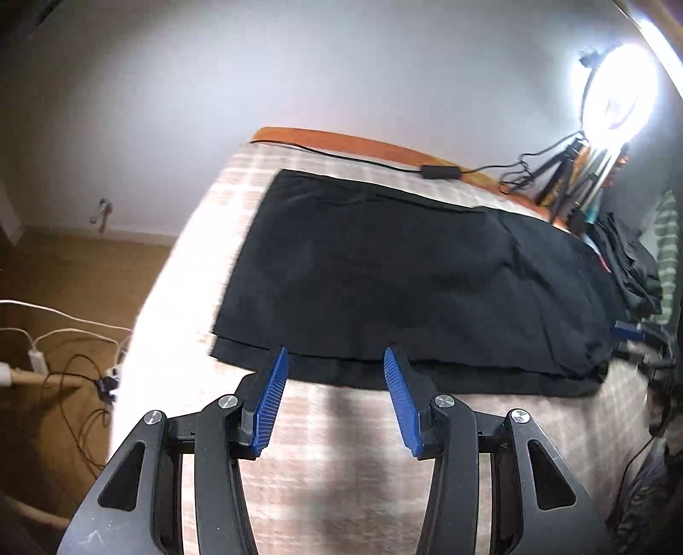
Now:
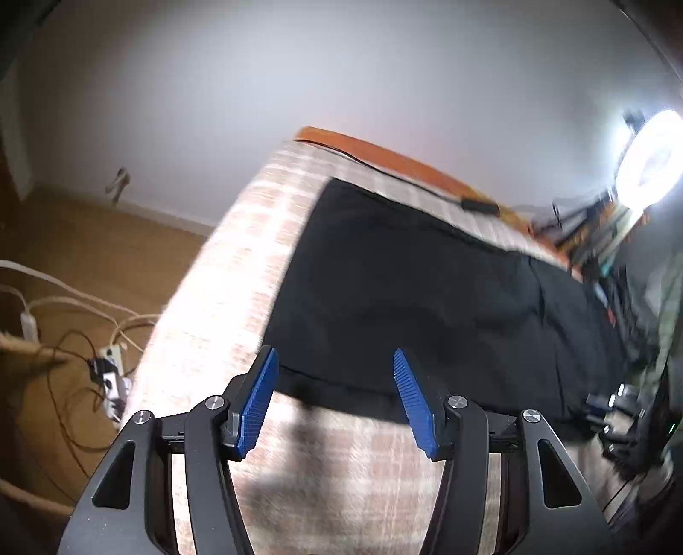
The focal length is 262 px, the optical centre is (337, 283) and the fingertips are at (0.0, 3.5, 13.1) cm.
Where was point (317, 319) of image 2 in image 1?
[267, 297]
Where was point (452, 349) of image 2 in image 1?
[417, 312]
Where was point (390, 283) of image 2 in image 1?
[338, 255]
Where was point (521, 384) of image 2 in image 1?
[502, 339]
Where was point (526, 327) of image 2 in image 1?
[498, 280]
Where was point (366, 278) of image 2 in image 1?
[313, 254]
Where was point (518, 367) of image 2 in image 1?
[494, 322]
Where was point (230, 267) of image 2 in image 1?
[192, 265]
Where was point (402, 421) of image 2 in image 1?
[364, 387]
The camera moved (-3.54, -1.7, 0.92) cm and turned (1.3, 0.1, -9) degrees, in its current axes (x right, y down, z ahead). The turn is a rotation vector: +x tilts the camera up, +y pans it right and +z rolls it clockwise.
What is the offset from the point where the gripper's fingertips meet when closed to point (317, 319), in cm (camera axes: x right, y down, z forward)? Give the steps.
Match in image 1: (267, 297)
Lens distortion: small
Without the rotation = (267, 297) rotated by (-1.3, -0.1, 9) degrees = (265, 292)
Parallax in x = 265 - 317 = -52 px
Pixels from centre = 265 - 337 = -72 px
Depth = (focal length × move right - pixels from centre × move ahead) / parallax = (262 × (-3.54) - (-72) × 0.92) / (-52) = (-927.48 - (-66.24)) / (-52) = -861.24 / (-52) = 16.6 cm
Right of the camera = (x - centre x) × depth / focal length = (317 - 337) × 16.6 / 262 = -1.3 cm
Down from the camera = (y - centre y) × depth / focal length = (319 - 283) × 16.6 / 262 = 2.3 cm
Offset = (right, down, depth) - fingertips = (-1.3, 2.3, 16.6) - (0.0, 3.5, 13.1) = (-1.3, -1.2, 3.5) cm
Between the fingers? no
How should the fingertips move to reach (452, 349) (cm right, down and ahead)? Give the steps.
Match in image 1: (417, 312)
Lens distortion: too large to triangulate
Depth ≈ 17.4 cm
Right of the camera ≈ 8.4 cm
Down from the camera ≈ 4.8 cm
Offset = (right, down, depth) - fingertips = (8.4, 4.8, 17.4) - (0.0, 3.5, 13.1) = (8.4, 1.3, 4.3) cm
Between the fingers? no
